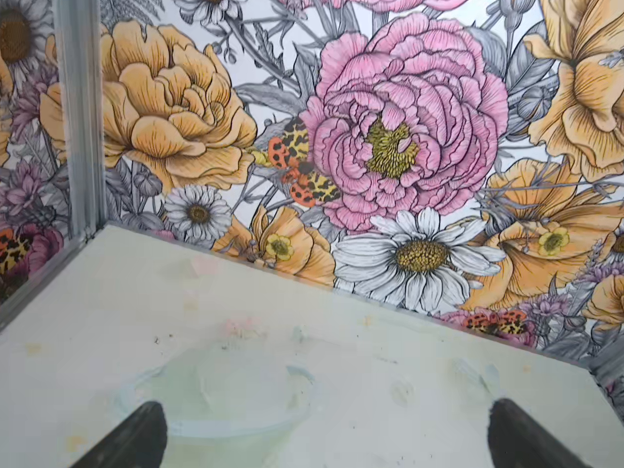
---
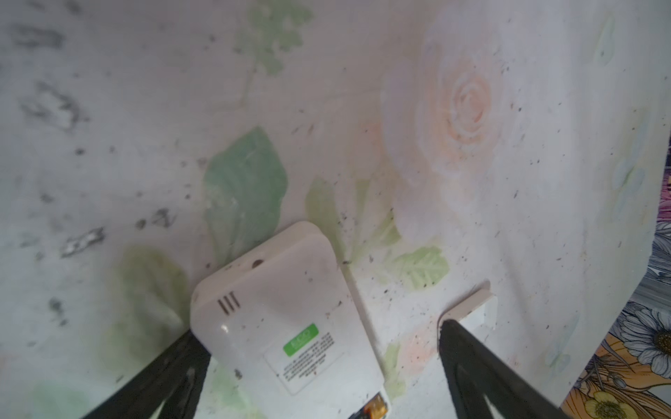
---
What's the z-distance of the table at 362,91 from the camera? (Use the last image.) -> 10.2cm or so.
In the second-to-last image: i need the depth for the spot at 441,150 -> Its depth is about 55.0cm.
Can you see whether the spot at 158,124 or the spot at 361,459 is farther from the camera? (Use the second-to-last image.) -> The spot at 158,124, I'd say.
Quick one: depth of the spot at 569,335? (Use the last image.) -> Its depth is about 32.8cm.
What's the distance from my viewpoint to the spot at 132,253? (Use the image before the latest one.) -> The camera is 60.8cm from the spot at 132,253.
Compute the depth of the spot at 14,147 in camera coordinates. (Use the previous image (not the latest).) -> It's about 45.5cm away.
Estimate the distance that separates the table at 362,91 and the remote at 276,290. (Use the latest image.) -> roughly 8.3cm
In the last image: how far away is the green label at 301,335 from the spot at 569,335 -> It comes to 43.8cm.
